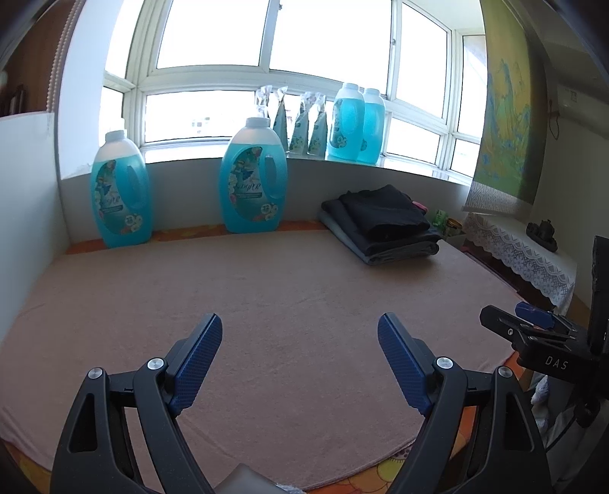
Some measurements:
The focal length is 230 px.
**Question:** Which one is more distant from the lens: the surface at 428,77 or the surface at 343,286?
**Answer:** surface at 428,77

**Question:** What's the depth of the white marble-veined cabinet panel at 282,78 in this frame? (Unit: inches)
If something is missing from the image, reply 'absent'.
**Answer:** absent

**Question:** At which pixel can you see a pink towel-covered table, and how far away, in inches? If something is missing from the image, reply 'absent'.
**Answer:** 267,304, 13.5 inches

